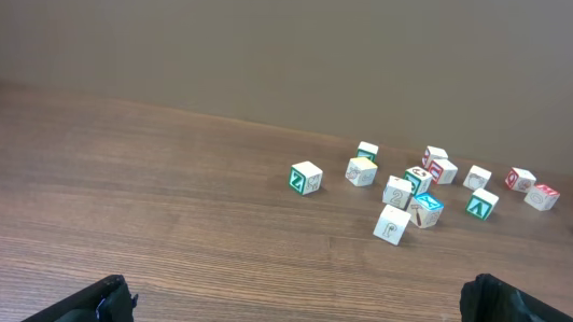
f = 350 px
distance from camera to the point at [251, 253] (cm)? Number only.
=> 34.4
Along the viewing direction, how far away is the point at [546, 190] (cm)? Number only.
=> 52.1
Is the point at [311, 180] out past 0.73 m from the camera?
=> nope
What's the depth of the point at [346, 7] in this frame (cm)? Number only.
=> 53.3
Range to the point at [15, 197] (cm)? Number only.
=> 36.0
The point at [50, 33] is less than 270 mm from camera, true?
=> nope
